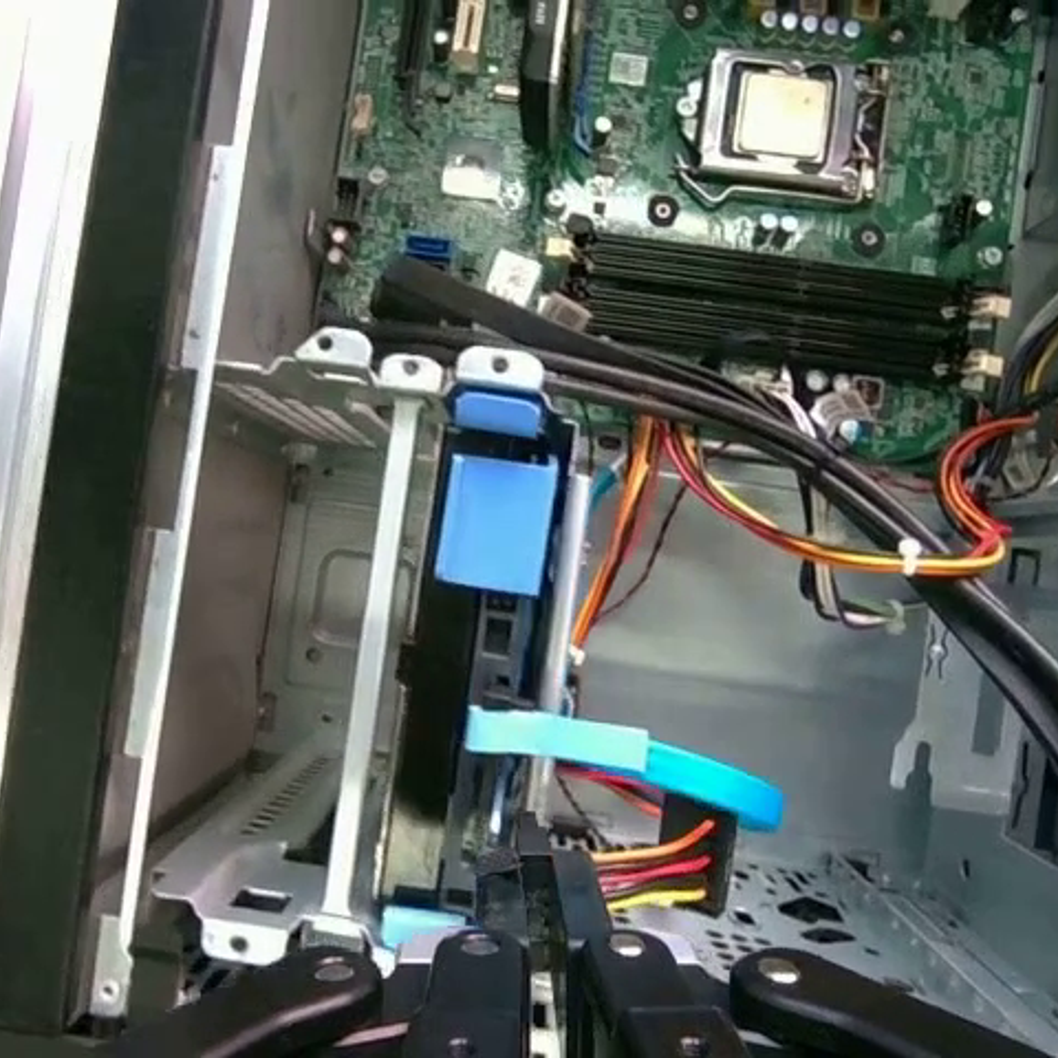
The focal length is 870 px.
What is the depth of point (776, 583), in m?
0.328
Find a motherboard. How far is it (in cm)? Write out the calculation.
Location: (691, 177)
Edge pixels: (343, 155), (1012, 239)
Size in pixels = √((1012 - 343)² + (239 - 155)²) = 674 px
Actual size ≈ 24.5 cm
Distance = focal length × actual size / size in pixels = 870 × 24.5 / 674 = 31.6 cm
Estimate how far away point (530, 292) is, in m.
0.247
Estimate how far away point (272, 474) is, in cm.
30.5
